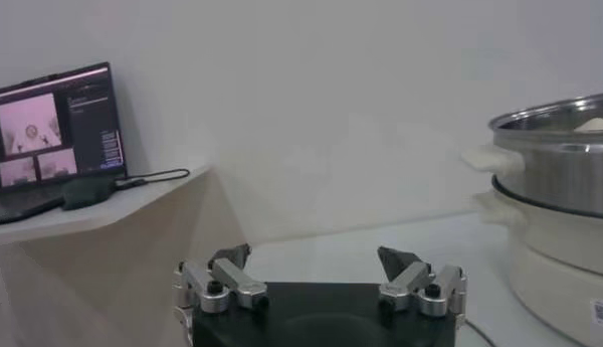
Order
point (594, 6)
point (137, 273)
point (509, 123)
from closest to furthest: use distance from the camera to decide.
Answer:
point (509, 123)
point (594, 6)
point (137, 273)

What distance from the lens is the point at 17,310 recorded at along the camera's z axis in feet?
3.014

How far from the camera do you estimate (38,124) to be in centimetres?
75.8

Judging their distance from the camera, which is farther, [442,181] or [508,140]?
[442,181]

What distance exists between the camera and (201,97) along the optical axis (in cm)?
72.2

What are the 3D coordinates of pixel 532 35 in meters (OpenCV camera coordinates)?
(0.428, -0.255, 0.604)

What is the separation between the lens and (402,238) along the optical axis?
62.9 cm

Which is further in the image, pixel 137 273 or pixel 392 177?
pixel 137 273

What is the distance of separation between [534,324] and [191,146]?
2.223ft

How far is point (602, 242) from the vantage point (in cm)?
28.7

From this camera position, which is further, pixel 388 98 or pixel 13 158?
pixel 13 158

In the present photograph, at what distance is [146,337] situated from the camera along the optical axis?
873 millimetres

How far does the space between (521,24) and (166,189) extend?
707 mm

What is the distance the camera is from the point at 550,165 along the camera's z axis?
309 millimetres

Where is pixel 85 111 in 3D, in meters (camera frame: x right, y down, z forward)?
(-0.484, -0.140, 0.736)

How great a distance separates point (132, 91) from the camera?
74.4 cm

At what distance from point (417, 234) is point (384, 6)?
443 millimetres

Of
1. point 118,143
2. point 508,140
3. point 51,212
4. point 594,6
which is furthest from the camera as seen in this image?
point 118,143

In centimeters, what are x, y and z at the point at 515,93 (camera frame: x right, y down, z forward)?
(40.9, -15.4, 62.5)

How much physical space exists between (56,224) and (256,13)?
515 mm

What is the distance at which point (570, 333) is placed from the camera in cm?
33.4

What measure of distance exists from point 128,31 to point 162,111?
0.185 meters

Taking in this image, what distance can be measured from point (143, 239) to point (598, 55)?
3.369 ft
